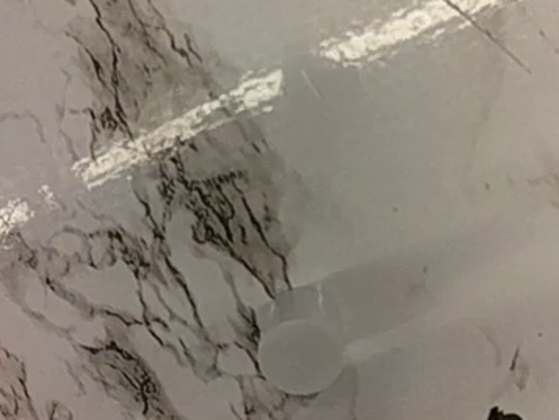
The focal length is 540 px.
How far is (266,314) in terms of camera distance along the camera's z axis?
139 mm

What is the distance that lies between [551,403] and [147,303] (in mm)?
120

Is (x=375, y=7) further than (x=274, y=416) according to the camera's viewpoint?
No

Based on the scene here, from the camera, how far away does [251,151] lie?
5.14 inches

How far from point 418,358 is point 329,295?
0.031 m

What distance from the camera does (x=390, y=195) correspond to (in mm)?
131

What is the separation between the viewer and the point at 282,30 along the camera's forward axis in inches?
4.88

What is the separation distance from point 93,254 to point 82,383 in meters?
0.041

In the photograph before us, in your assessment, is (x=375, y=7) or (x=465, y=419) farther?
(x=465, y=419)

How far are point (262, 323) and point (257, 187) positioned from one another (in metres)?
0.036

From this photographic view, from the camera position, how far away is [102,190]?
135mm

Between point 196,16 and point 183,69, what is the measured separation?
0.044ft

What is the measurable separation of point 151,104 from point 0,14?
2.03 inches

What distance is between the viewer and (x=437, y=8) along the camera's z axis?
120 millimetres

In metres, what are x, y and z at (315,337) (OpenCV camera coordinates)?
(0.008, 0.029, 0.119)

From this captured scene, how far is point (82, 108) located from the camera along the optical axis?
5.17 inches

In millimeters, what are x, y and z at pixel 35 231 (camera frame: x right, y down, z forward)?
(-67, 6, 139)

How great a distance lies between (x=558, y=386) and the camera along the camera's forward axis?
139mm

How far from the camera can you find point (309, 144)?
0.424 feet

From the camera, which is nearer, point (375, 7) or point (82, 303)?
point (375, 7)

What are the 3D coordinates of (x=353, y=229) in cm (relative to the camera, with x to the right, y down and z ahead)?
(1.8, 0.5, 13.3)
